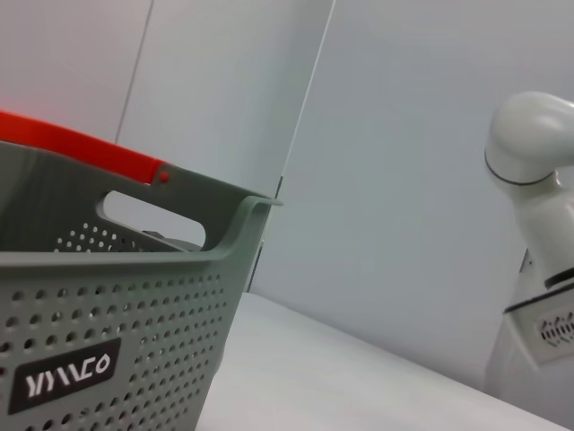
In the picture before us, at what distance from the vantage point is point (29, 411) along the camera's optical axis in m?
0.226

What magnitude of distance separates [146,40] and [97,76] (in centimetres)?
7.3

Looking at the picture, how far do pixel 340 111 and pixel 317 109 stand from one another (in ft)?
0.132

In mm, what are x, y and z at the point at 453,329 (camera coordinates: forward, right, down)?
(825, 258, 167)

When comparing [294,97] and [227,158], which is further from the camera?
[294,97]

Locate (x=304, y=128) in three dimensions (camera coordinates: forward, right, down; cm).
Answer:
(91.2, 3.9, -15.1)

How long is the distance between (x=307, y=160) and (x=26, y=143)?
1.685 feet

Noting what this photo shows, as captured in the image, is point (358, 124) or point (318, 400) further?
point (358, 124)

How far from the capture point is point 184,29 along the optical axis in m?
0.609

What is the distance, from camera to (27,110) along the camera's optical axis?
46.9 cm

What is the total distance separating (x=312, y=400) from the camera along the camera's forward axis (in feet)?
1.837

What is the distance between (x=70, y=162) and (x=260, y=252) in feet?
1.637

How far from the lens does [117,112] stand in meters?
0.558

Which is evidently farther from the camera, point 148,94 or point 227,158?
point 227,158

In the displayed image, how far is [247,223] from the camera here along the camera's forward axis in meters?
0.329

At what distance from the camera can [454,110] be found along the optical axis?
0.825m

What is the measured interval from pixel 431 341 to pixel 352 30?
1.659ft

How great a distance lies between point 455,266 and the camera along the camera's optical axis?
82.4cm

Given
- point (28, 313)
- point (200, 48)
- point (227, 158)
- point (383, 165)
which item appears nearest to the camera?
point (28, 313)

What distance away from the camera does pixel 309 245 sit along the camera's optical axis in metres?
0.907

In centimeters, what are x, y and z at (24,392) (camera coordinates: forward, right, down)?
(22.1, -10.3, 7.0)

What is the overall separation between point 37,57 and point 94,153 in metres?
0.090

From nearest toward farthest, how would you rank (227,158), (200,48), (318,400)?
1. (318,400)
2. (200,48)
3. (227,158)
